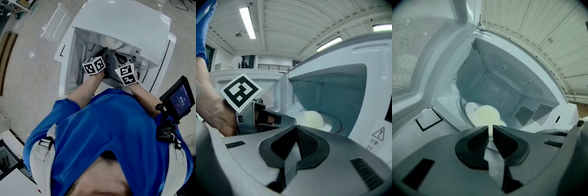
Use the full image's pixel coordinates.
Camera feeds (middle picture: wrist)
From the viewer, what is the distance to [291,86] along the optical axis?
0.981 feet

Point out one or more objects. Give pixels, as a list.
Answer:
- ribbed panel ceiling (288, 35)

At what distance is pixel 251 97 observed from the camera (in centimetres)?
10.1

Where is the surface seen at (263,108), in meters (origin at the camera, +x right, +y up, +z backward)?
(-0.071, -0.024, -0.123)

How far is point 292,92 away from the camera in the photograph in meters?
0.31

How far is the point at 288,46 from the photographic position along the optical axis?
7.462 ft

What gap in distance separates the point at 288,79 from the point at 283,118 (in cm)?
20.4

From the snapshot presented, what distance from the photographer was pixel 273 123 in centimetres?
12.4

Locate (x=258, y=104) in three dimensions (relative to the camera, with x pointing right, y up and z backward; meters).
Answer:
(-0.079, -0.014, -0.116)

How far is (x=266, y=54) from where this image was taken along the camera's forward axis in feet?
8.59

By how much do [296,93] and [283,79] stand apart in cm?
10.4

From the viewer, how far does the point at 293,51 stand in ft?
8.97

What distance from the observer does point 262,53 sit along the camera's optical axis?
2.55 metres

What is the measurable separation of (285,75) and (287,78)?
1.8 centimetres
